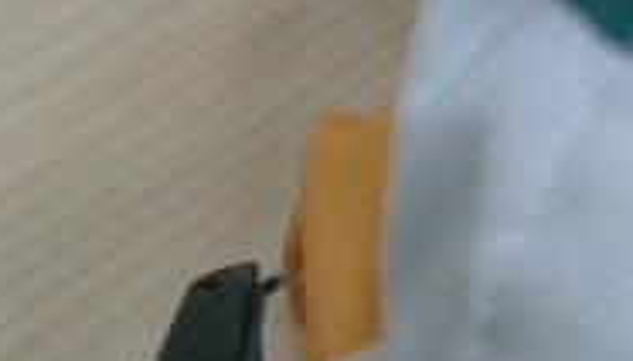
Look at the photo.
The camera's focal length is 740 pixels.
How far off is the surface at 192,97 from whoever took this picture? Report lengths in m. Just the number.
0.202
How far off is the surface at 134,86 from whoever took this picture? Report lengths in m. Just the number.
0.202
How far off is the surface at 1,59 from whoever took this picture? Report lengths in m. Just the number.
0.204
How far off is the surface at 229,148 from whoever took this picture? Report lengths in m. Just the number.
0.192
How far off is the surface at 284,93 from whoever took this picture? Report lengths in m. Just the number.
0.205
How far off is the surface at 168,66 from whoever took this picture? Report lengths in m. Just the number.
0.208
